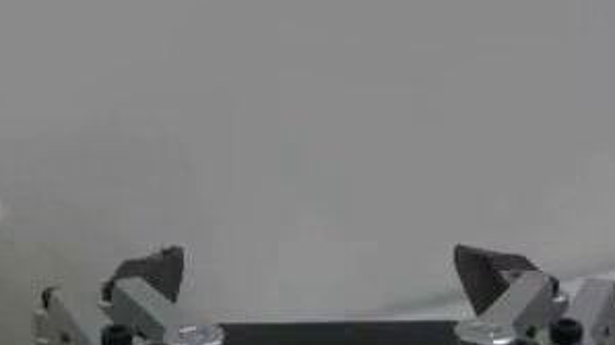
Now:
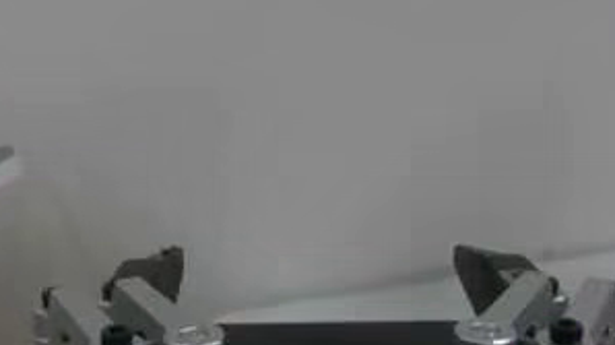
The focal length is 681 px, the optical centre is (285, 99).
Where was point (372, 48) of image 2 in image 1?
[359, 75]
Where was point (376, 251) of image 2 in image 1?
[371, 281]
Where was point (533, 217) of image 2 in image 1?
[529, 241]
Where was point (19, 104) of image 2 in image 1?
[2, 144]
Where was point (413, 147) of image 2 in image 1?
[405, 174]
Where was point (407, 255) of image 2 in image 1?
[403, 284]
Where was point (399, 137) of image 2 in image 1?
[390, 164]
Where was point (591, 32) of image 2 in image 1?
[578, 50]
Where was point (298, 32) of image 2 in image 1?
[283, 61]
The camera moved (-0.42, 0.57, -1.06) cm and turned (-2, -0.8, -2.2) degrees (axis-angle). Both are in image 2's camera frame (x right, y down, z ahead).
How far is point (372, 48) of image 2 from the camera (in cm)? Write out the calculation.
Match in image 1: (359, 75)
Lens distortion: small
With the camera's turn undone = (359, 75) rotated by (2, 0.8, 2.2) degrees = (370, 54)
Parallax in y = 54 - 48 = 6 px, too small to triangulate
Depth by eye ≈ 64.2 cm
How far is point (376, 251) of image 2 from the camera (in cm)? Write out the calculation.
Match in image 1: (371, 281)
Lens distortion: small
With the camera's turn undone = (371, 281) rotated by (2, 0.8, 2.2) degrees = (373, 259)
Parallax in y = 259 - 251 = 8 px, too small to triangulate
Depth by eye ≈ 66.9 cm
